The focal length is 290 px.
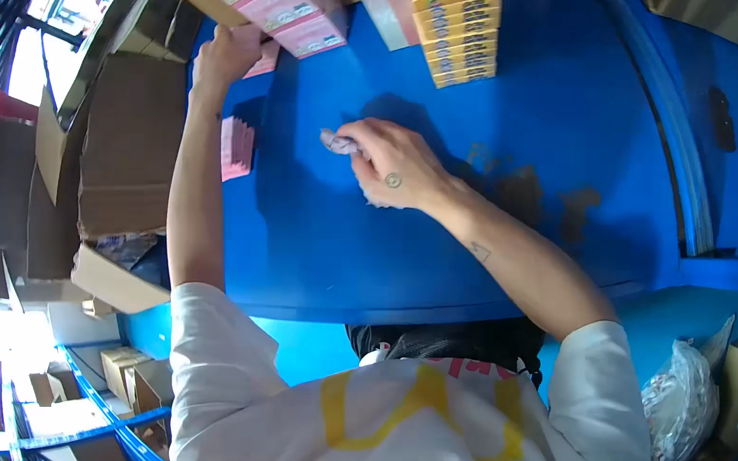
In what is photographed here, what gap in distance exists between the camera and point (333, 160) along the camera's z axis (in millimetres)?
367

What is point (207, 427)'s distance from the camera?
0.545 ft

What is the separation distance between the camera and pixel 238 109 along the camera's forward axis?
454 mm

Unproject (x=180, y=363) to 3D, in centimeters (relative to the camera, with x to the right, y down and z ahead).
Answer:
(-17.0, 12.1, 20.3)

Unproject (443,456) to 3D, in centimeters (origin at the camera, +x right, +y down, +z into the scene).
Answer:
(5.2, 16.3, 15.8)

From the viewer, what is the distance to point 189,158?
0.888 ft

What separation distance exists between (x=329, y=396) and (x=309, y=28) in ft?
1.53

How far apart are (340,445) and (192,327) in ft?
0.55

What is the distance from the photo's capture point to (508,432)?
192 mm

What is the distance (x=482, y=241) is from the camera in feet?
0.89

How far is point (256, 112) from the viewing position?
437mm

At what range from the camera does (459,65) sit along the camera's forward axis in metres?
0.29

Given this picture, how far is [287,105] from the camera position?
16.26 inches

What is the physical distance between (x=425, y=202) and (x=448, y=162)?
75 mm

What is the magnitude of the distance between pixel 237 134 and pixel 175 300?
26.7 centimetres

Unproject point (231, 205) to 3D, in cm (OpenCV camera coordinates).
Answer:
(-22.7, -3.9, 44.1)

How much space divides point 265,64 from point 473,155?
38.2 cm
